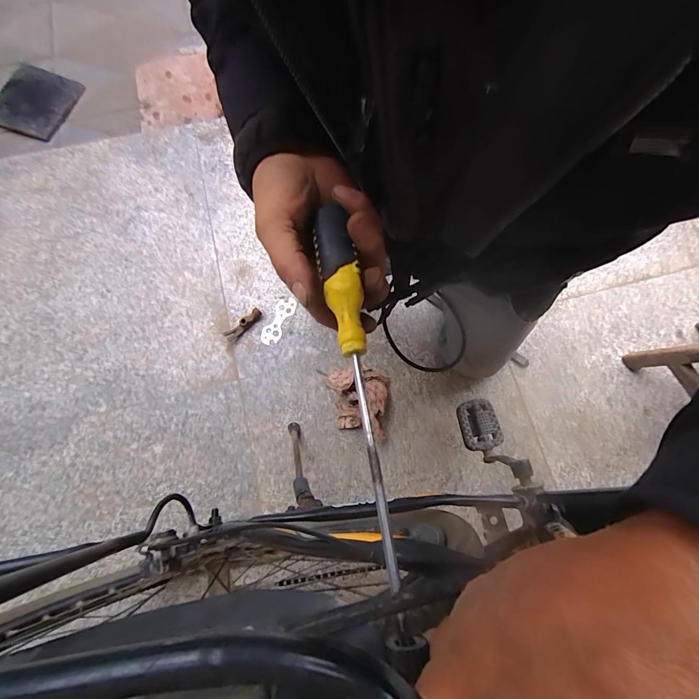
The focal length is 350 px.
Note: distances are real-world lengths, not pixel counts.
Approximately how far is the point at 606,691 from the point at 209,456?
781 mm

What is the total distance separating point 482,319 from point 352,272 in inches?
17.36

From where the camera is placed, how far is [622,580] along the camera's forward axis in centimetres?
9.2

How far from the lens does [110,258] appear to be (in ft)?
2.86

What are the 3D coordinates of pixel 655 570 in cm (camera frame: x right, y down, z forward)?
(7.9, 5.7, 9.0)

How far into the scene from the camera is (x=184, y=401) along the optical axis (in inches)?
30.93

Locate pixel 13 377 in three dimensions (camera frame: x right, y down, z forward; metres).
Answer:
(-0.758, 0.063, 0.785)

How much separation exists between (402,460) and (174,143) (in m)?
1.03

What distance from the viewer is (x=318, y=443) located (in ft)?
2.52

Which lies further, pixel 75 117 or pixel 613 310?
pixel 75 117

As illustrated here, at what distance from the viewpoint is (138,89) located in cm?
114.7

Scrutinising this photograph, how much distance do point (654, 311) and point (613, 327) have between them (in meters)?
0.11

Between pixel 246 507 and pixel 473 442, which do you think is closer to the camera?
pixel 473 442

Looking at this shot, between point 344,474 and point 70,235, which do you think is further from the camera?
point 70,235

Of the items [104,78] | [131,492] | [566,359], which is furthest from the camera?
[104,78]

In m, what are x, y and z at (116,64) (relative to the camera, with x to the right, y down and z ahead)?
(-0.769, -0.942, 1.149)

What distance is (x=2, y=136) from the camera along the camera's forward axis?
113.9cm

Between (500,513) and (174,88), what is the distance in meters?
1.51

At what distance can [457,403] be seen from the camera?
79.2 cm

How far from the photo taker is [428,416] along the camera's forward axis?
783 millimetres

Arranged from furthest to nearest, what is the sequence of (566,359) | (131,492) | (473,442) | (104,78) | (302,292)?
1. (104,78)
2. (566,359)
3. (131,492)
4. (473,442)
5. (302,292)

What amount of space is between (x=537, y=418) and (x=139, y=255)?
104.3 centimetres

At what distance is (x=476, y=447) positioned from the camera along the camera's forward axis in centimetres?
65.8
